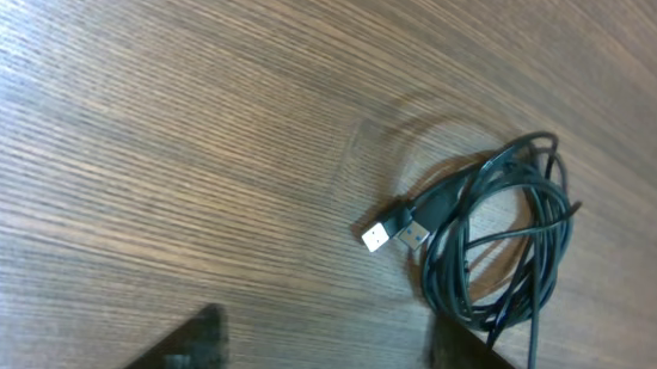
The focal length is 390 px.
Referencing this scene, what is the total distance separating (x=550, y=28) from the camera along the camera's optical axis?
0.745 feet

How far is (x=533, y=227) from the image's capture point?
243 mm

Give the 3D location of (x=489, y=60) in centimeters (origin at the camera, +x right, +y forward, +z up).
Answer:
(9.0, 21.5, 6.9)

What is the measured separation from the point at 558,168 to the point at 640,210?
0.109m

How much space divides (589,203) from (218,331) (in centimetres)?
28.2

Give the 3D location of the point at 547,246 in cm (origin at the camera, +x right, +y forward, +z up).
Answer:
(14.1, 24.7, -4.0)

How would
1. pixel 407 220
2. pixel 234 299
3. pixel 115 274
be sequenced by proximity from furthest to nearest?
pixel 407 220, pixel 234 299, pixel 115 274

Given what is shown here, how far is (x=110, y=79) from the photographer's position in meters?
0.150

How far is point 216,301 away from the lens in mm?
184

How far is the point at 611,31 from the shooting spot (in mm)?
247

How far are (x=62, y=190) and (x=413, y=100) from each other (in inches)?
6.45

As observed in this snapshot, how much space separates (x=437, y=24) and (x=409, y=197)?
92 mm

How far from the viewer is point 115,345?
0.171 metres

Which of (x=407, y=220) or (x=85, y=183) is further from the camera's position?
(x=407, y=220)

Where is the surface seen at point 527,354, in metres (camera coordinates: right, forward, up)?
(0.148, 0.283, -0.126)

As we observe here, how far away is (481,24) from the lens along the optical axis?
209mm

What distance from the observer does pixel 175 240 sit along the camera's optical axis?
0.563 ft

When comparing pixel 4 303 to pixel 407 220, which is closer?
pixel 4 303

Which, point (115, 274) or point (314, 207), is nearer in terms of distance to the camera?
point (115, 274)

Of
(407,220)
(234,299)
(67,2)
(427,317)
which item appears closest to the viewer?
(67,2)

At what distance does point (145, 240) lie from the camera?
0.167m

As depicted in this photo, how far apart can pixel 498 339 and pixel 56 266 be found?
0.871 feet

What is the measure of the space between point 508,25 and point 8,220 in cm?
25.4
